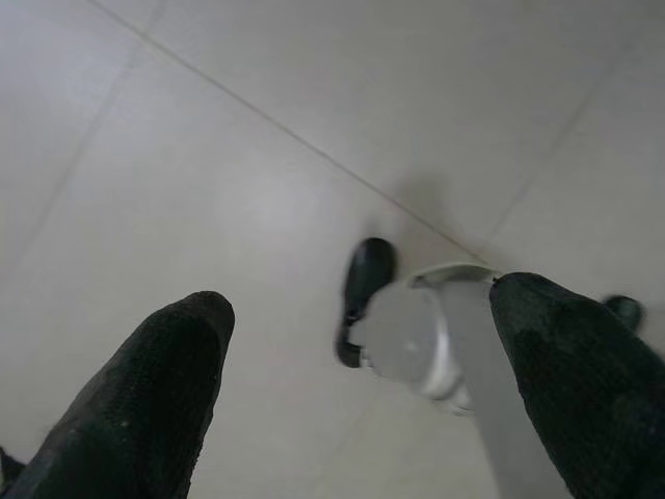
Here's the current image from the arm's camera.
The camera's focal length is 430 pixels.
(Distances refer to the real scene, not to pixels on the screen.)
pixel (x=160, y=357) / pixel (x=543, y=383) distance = 0.067 metres
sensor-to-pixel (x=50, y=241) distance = 0.622 metres
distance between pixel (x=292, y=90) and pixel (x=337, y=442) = 0.533 metres
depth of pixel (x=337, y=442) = 0.665 metres
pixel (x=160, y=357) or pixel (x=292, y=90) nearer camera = pixel (x=160, y=357)
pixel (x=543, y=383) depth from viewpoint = 0.076 metres
